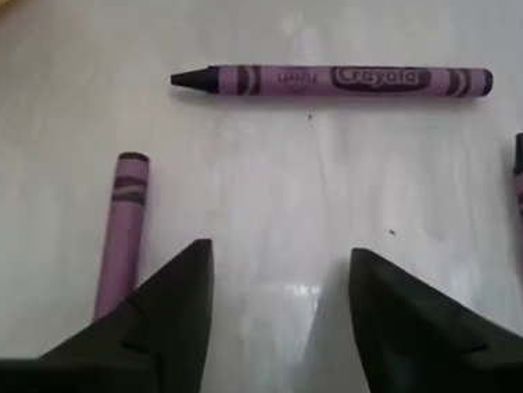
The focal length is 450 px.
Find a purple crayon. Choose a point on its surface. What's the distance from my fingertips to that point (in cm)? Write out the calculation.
Where the fingertips would meet: pixel (274, 268), depth ≈ 10.9 cm
Purple crayon: pixel (225, 79), depth ≈ 12.1 cm
Ahead = object depth − fingertip depth = 12.1 − 10.9 = 1.2 cm
Right of the fingertips ≈ -1.2 cm
Down from the fingertips ≈ -4.8 cm
Distance = √(ahead² + right² + down²) = √(1.2² + (-1.2)² + (-4.8)²) = 5.1 cm
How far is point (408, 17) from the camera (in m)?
0.138
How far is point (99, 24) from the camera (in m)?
0.135
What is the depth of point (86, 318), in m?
0.094
